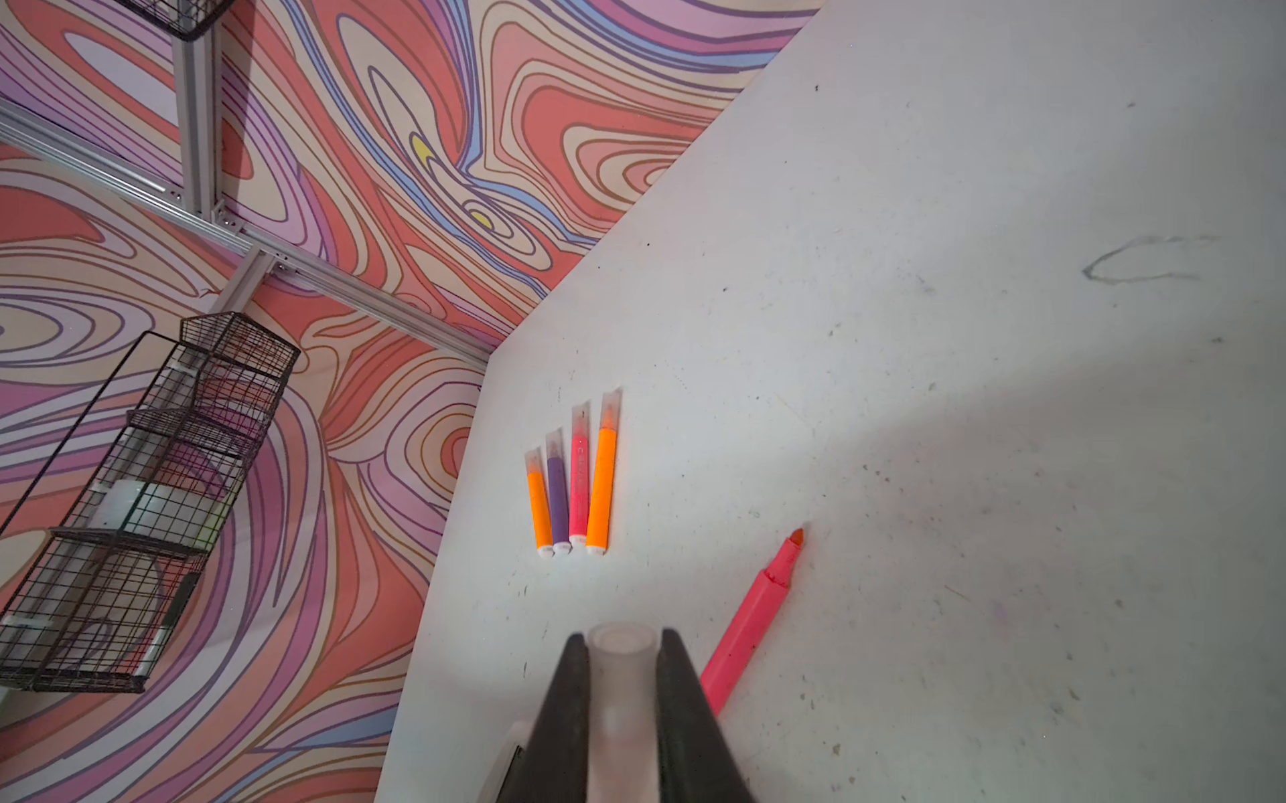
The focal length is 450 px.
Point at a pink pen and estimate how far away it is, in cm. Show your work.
Location: (578, 411)
Edges: (579, 405), (579, 545)
Size in pixels = 545 - 405 = 140 px
Actual size ~ 13.1 cm
Depth = focal length * actual size / size in pixels = 450 * 13.1 / 140 = 42.1 cm
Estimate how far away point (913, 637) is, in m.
0.17
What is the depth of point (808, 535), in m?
0.22
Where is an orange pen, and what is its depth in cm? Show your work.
Location: (605, 464)
Edges: (596, 554), (610, 391)
Size in pixels = sqrt((610 - 596)**2 + (554 - 391)**2) = 164 px
Actual size ~ 13.7 cm
Depth = focal length * actual size / size in pixels = 450 * 13.7 / 164 = 37.6 cm
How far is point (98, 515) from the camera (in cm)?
44.1
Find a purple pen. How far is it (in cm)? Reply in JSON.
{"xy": [556, 464], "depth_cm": 44.6}
